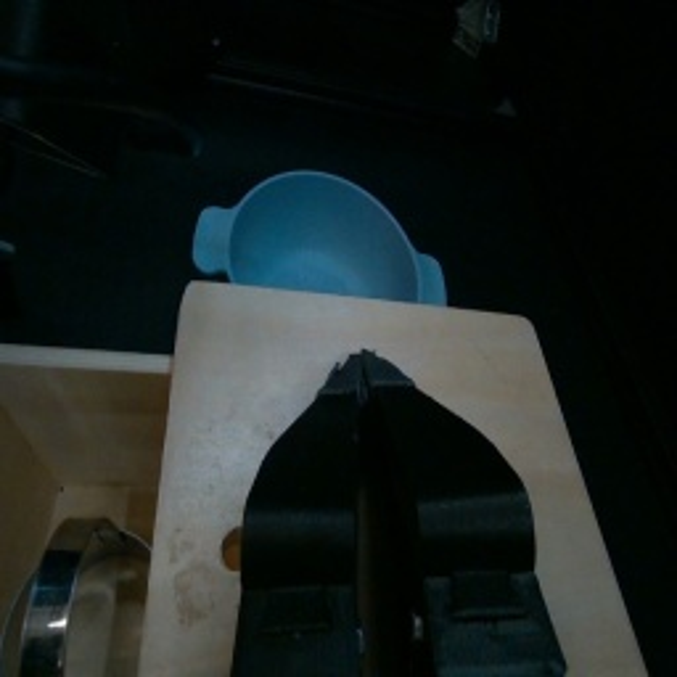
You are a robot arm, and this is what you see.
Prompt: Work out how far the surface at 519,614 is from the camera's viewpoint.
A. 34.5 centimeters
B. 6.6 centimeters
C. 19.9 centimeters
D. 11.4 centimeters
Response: B. 6.6 centimeters

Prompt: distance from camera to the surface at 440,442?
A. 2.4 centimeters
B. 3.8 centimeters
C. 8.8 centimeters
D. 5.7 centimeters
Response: C. 8.8 centimeters

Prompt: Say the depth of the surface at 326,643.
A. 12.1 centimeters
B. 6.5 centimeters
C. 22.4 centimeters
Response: B. 6.5 centimeters

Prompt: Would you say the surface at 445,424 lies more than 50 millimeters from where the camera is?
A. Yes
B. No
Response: A. Yes

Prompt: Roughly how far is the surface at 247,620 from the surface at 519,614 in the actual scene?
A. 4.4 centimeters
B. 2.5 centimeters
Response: A. 4.4 centimeters

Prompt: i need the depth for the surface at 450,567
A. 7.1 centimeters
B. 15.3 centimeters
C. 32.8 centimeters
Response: A. 7.1 centimeters

